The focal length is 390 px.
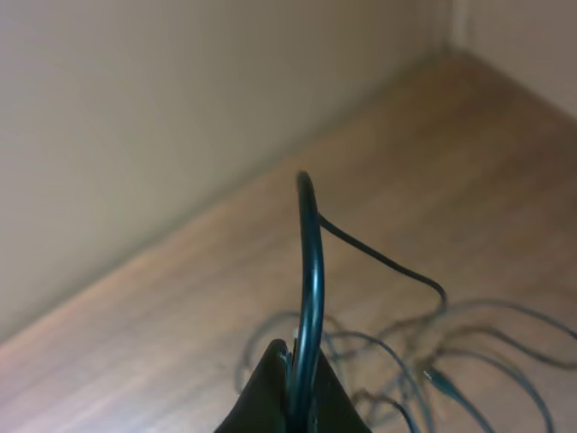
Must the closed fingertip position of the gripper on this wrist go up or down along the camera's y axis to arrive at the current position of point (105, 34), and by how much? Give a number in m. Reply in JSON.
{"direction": "up", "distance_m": 0.209}

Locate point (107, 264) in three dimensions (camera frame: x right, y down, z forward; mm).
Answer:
(-270, 71, 585)

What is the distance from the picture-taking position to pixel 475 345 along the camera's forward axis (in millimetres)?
388

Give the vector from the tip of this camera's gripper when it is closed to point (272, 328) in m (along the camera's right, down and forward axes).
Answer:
(-0.020, 0.098, 0.367)

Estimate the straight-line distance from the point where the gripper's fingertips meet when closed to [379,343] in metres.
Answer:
0.35

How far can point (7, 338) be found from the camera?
579mm

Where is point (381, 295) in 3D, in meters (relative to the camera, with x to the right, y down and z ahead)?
(0.106, 0.090, 0.441)

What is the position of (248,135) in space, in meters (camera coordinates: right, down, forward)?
(-0.056, -0.113, 0.546)

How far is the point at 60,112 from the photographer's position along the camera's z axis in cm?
40.3

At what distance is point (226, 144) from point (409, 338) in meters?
0.34

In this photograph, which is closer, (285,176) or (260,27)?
(260,27)

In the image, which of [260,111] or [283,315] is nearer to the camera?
[283,315]

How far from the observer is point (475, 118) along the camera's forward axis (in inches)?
20.39

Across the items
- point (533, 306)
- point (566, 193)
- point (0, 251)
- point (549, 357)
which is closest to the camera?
point (549, 357)

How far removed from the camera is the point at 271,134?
1.848 feet

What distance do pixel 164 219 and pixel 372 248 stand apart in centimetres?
30.6

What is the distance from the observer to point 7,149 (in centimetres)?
40.3

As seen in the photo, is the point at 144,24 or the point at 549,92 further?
the point at 549,92

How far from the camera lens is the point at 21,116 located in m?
0.39

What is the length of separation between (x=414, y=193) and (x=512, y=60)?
228mm

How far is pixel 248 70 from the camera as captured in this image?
18.67 inches

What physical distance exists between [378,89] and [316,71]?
123mm

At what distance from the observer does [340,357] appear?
42.2cm

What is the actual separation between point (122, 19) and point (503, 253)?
0.46 metres

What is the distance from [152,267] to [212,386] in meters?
0.20

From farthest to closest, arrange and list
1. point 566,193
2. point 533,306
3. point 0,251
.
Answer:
point 0,251, point 566,193, point 533,306

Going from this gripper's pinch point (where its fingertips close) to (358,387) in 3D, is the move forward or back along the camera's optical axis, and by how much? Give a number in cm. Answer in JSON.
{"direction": "forward", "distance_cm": 30.7}
